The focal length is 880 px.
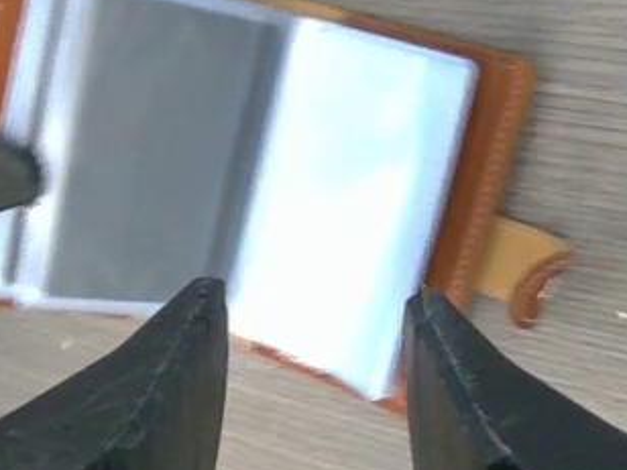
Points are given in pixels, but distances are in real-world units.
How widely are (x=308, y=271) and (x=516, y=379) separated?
0.144 meters

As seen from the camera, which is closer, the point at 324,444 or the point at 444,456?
the point at 444,456

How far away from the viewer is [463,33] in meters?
0.240

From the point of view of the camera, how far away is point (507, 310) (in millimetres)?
242

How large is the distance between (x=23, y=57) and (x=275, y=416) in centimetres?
12.8

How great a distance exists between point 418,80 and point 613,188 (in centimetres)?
5.9

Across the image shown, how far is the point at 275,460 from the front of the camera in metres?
0.274

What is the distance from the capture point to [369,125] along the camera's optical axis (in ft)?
0.760

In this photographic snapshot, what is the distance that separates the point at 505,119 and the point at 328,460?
4.52 inches

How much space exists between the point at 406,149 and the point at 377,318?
0.045 m

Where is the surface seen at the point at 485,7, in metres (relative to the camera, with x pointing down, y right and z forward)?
(-0.062, 0.047, 0.237)

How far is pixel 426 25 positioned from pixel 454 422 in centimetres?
17.0

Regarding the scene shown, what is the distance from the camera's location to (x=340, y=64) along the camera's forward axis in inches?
9.23

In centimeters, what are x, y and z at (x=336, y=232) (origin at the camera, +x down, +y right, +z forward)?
(-0.1, 0.6, 23.9)

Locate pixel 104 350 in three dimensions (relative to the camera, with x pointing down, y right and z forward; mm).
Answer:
(39, -69, 296)

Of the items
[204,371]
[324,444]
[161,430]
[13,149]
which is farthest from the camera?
[324,444]

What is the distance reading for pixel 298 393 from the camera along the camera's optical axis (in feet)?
0.884

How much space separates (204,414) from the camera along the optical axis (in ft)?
0.415

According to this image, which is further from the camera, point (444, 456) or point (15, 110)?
point (15, 110)

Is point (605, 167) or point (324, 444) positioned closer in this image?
point (605, 167)

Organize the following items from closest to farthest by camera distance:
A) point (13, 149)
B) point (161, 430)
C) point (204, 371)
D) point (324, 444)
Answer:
point (161, 430), point (204, 371), point (13, 149), point (324, 444)

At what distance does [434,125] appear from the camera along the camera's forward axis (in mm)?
223

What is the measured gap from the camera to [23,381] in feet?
1.019
